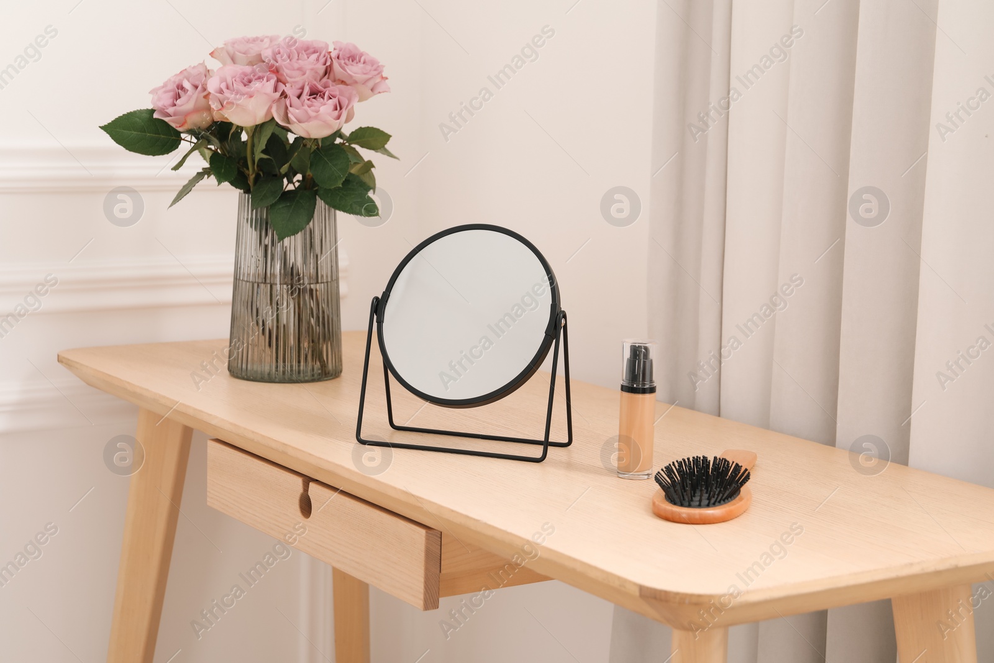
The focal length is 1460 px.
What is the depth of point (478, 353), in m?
1.342
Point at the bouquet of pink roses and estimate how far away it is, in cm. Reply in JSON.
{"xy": [269, 124], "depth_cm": 149.3}
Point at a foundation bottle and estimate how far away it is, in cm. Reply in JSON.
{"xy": [636, 409], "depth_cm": 123.6}
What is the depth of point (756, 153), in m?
1.464
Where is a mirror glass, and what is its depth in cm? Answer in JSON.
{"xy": [469, 316], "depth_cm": 135.2}
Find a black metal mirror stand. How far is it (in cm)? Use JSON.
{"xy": [473, 434], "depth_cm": 136.0}
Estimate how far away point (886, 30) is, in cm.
130.7
